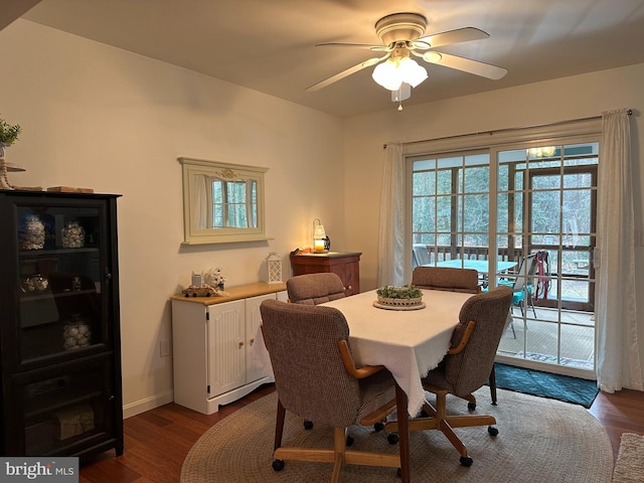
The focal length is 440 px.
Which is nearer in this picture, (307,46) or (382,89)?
(307,46)

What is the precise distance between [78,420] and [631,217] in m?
4.02

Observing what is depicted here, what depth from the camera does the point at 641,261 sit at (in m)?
3.45

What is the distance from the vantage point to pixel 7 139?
7.23ft

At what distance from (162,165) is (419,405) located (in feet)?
8.00

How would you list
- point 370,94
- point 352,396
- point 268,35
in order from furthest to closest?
point 370,94
point 268,35
point 352,396

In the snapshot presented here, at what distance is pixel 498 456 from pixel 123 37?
11.1ft

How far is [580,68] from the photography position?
3.48 m

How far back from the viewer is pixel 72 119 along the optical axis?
9.09ft

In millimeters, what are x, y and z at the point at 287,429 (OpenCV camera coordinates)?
(-224, 1212, 2842)

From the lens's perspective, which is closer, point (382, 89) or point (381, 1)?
point (381, 1)

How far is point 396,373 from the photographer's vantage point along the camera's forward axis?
205cm

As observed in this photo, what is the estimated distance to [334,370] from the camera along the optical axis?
201 centimetres

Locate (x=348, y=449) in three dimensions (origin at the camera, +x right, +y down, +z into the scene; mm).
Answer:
(156, 1216, 2576)

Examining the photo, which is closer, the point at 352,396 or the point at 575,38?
the point at 352,396

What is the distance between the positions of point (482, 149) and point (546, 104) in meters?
0.66

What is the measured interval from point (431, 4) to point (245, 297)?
90.4 inches

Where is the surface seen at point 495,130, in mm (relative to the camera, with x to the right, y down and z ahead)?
(1601, -1025, 4059)

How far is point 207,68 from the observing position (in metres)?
3.40

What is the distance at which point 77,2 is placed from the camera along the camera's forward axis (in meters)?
2.35

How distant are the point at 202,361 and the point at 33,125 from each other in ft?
6.02

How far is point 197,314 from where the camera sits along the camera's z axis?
10.3ft

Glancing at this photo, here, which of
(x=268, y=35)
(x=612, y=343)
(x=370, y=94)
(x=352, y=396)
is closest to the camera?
(x=352, y=396)
